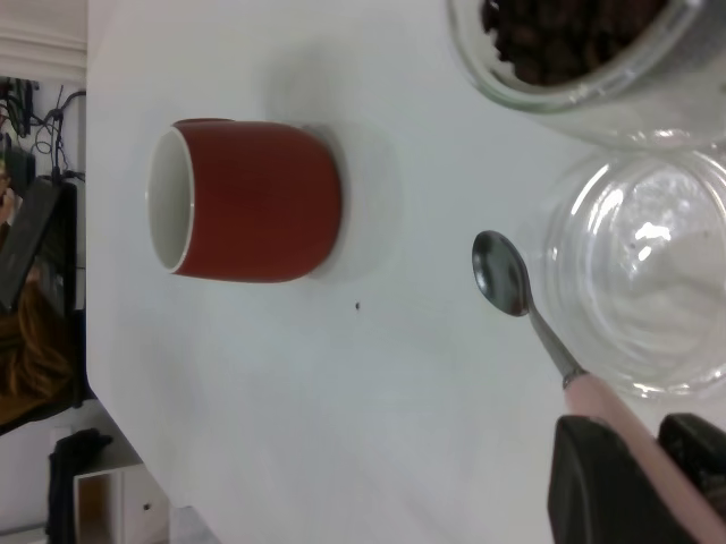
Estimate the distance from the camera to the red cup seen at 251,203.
around 14.0 inches
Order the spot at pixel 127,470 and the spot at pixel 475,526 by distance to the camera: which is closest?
the spot at pixel 475,526
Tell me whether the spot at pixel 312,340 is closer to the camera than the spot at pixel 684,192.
no
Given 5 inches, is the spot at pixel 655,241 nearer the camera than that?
no
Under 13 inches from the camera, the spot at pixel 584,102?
yes
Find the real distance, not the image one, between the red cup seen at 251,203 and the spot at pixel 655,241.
around 7.8 inches
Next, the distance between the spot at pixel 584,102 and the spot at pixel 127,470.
around 128.1 inches
